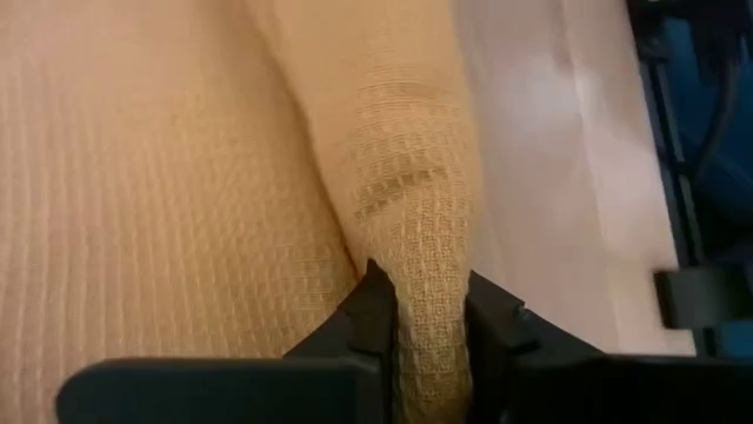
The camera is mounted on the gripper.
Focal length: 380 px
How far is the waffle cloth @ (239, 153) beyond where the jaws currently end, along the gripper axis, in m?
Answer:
0.025
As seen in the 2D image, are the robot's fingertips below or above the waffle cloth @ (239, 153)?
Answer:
below
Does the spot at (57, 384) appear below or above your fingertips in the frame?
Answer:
below
